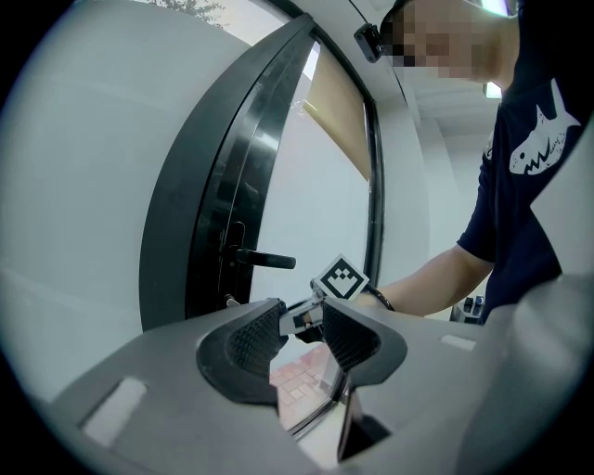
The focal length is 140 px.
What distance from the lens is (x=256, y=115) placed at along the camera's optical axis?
0.713 feet

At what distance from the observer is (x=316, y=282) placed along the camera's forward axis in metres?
0.210

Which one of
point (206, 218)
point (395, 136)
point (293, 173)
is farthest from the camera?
point (395, 136)

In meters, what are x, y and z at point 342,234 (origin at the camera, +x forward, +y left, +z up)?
(0.548, -0.176, 0.005)

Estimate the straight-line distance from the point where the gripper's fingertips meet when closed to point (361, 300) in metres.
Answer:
0.148

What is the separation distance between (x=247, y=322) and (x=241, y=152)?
24.5cm

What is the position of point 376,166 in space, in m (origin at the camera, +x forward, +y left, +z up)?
(0.846, -0.543, 0.481)

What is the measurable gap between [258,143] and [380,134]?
45.36 inches

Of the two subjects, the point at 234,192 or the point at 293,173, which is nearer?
the point at 234,192

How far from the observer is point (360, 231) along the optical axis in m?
0.687

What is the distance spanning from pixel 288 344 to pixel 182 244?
394 millimetres

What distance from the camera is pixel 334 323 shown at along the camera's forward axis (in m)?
0.095

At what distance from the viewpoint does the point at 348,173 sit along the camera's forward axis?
57.9 cm

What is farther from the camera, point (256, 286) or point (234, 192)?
point (256, 286)

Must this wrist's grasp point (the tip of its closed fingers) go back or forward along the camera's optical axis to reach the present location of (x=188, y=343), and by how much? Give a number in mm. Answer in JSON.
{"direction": "back", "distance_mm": 64}

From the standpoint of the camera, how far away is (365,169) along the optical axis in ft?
2.320

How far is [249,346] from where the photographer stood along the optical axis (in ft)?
0.245

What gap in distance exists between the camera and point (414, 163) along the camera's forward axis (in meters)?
0.722

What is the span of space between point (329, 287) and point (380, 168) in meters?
0.988

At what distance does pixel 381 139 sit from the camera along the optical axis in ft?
2.878

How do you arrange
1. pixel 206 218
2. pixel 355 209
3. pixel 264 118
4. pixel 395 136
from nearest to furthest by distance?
pixel 206 218
pixel 264 118
pixel 355 209
pixel 395 136

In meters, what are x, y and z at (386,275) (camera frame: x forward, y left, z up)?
(0.779, -0.554, -0.249)

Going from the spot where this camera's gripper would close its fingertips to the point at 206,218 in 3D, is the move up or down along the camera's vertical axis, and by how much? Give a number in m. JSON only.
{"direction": "up", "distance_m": 0.077}

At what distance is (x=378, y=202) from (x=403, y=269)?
1.462ft

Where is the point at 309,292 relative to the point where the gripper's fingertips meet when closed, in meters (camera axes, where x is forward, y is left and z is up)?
(0.308, -0.027, -0.126)

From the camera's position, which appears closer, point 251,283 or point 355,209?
point 251,283

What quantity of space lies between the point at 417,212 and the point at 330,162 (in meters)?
0.652
